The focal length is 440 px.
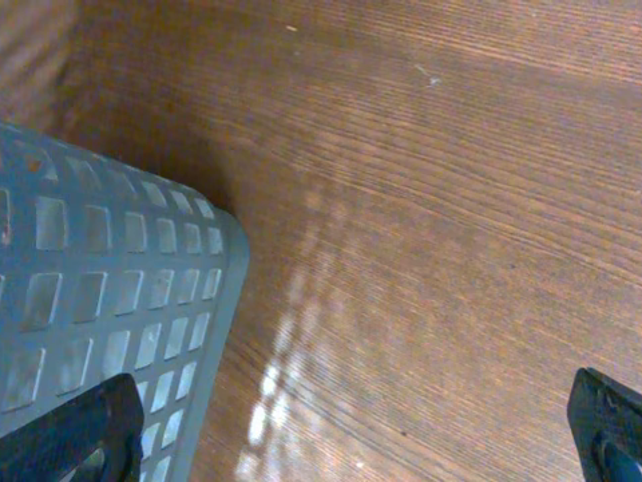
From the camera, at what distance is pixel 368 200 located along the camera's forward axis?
30.7cm

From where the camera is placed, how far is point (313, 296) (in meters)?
0.324

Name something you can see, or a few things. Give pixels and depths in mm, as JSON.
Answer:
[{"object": "grey basket", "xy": [50, 268], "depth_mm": 192}]

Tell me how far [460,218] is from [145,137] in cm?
30.7

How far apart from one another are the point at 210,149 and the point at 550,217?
27.5cm

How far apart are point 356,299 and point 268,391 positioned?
105 mm

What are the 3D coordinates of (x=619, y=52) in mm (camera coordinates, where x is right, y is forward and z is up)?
(172, 235, 109)

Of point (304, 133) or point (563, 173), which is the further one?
point (304, 133)

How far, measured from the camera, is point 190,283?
0.285m

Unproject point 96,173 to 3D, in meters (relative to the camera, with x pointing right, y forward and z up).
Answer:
(-0.110, 0.223, 0.033)

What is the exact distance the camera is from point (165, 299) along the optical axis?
0.265m

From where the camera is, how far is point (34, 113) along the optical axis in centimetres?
51.3

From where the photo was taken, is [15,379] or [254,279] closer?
[15,379]

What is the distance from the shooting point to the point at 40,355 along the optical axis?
0.650ft

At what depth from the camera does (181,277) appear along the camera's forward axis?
274 millimetres

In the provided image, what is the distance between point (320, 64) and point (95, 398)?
30.2 centimetres

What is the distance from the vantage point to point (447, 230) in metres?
0.278

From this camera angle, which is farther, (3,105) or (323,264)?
(3,105)
